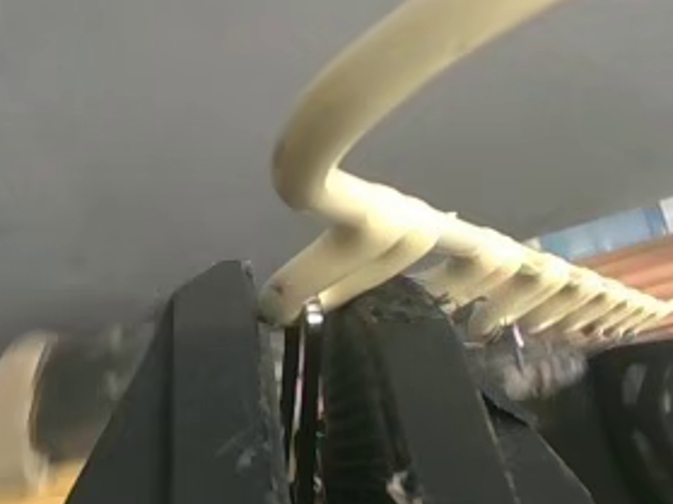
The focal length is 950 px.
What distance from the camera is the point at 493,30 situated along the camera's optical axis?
65mm

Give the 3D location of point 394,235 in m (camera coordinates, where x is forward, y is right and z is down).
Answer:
(0.085, 0.005, -0.002)

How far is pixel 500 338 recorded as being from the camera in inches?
4.60

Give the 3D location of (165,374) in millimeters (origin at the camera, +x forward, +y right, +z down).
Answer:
(75, -14, 10)

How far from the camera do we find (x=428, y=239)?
88mm

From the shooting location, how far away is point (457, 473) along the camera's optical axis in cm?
6.7

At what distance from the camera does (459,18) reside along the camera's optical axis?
66 millimetres

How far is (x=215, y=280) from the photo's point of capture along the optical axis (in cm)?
8.5

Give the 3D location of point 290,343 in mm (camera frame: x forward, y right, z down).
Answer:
(86, -4, 8)

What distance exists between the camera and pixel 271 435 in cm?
6.9

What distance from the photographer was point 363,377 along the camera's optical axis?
7.6cm

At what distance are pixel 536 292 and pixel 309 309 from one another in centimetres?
3.9

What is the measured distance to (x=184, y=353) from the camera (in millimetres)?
75
